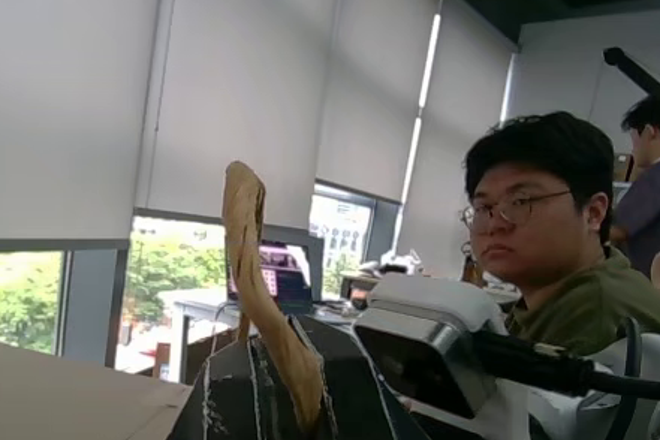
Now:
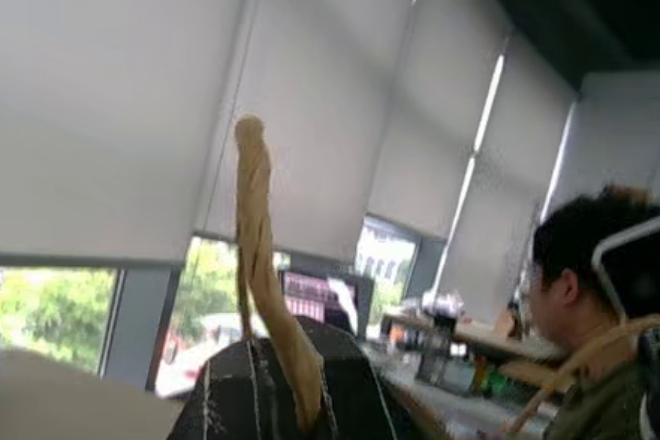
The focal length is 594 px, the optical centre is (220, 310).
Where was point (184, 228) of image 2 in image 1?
[126, 206]
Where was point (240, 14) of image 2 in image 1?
out of view
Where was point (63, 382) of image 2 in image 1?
out of view
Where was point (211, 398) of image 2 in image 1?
on the gripper
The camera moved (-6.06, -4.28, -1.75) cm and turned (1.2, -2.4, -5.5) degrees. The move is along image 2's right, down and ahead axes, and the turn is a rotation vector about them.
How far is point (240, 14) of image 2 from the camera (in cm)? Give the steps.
Match in image 1: out of view, so can't triangulate
Depth ≈ 142.0 cm
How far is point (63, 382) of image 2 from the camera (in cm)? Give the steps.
Match in image 1: out of view, so can't triangulate
Depth ≈ 80.6 cm
